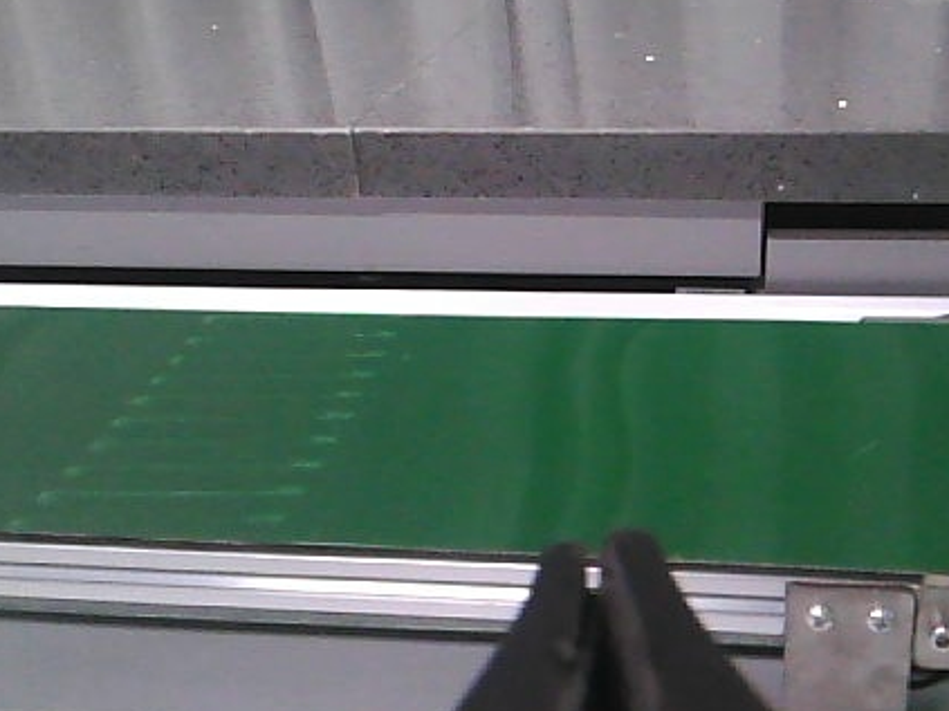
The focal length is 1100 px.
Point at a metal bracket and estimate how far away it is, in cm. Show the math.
Position in the image: (849, 629)
Endpoints: (786, 679), (907, 682)
Size in pixels = √((907 − 786)² + (682 − 679)²) = 121 px
Real size ≈ 3.2 cm
Depth = focal length × real size / size in pixels = 1100 × 3.2 / 121 = 29.1 cm
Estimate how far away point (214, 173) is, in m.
0.59
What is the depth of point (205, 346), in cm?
42.3
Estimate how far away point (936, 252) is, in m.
0.58
